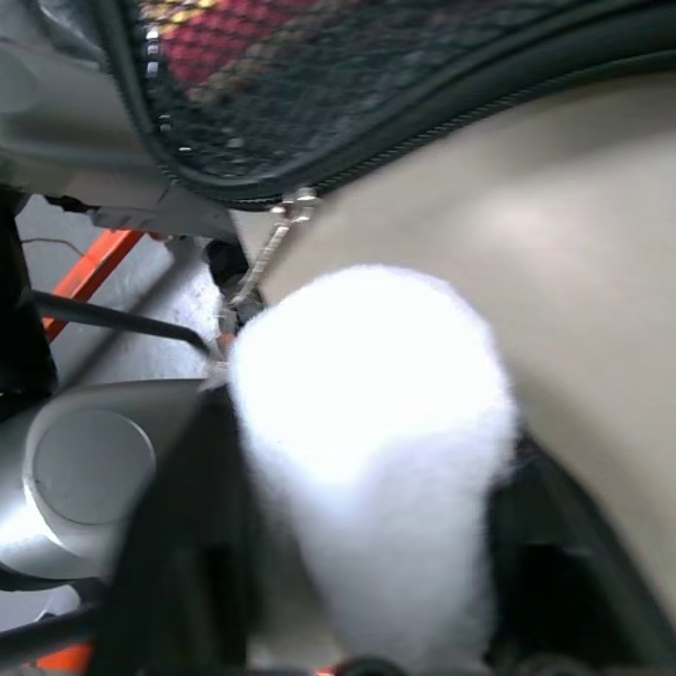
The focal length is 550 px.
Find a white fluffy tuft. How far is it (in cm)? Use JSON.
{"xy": [368, 409], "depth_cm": 6.5}
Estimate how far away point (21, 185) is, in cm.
33.7
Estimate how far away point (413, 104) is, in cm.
10.5
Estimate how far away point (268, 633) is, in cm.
6.8
